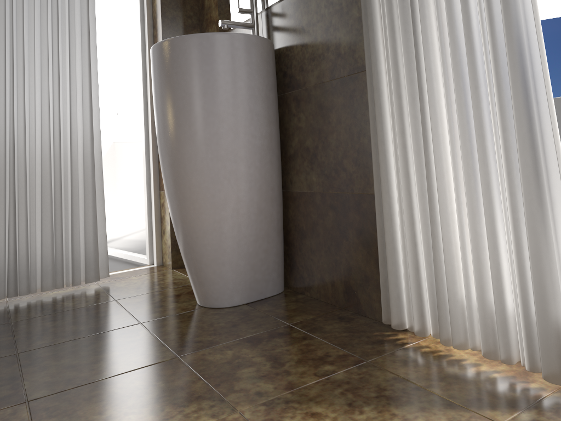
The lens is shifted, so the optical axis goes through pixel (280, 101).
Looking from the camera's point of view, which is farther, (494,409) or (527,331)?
(527,331)

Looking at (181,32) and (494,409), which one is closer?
(494,409)

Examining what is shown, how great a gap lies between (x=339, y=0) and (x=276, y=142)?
0.53 m

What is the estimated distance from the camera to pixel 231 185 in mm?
1526

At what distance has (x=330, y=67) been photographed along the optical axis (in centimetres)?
153

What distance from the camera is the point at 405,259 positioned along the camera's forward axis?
3.90 ft

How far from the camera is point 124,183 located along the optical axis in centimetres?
262

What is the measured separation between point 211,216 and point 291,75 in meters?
0.57

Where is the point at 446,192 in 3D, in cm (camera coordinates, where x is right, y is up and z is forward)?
(38, -21, 109)

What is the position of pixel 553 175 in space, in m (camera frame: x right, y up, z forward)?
(0.53, -0.14, 0.93)

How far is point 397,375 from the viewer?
3.32 feet

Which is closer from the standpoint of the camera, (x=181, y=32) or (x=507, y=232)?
(x=507, y=232)

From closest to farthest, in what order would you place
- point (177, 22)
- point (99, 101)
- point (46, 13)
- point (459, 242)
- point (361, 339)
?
point (459, 242) < point (361, 339) < point (46, 13) < point (177, 22) < point (99, 101)

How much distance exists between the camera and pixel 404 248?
3.91 ft

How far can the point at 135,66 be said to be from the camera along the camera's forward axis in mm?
2564

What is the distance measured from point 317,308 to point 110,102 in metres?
1.83

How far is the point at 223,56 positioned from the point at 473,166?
2.77ft

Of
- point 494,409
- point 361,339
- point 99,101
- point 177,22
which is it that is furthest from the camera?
point 99,101

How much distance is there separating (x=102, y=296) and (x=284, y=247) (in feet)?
2.39

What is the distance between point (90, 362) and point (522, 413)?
0.98 m

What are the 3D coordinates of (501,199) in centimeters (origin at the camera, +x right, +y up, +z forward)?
(47, -21, 102)

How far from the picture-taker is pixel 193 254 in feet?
5.12

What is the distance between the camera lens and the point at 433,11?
1162 millimetres
